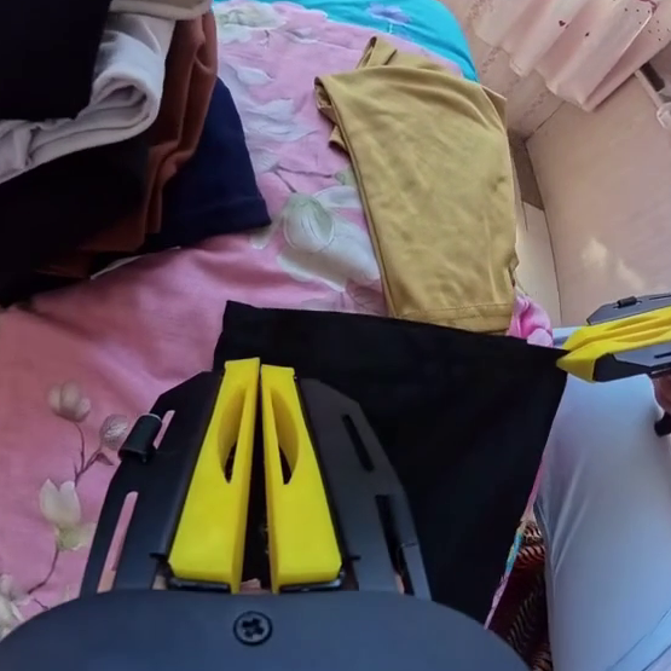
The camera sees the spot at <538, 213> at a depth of 139 cm.
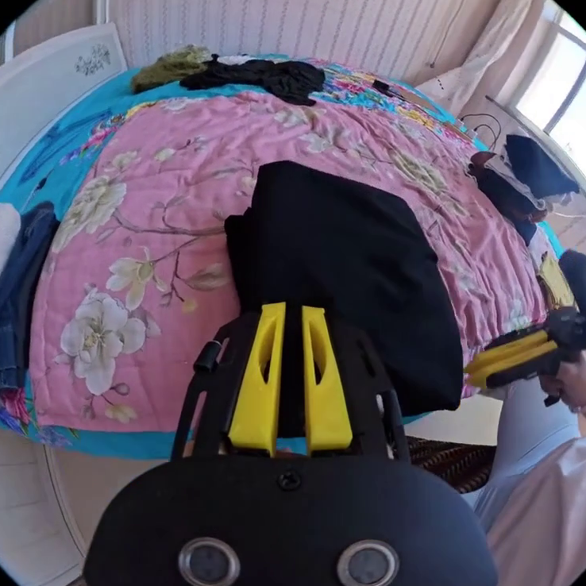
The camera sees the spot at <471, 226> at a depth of 45 cm.
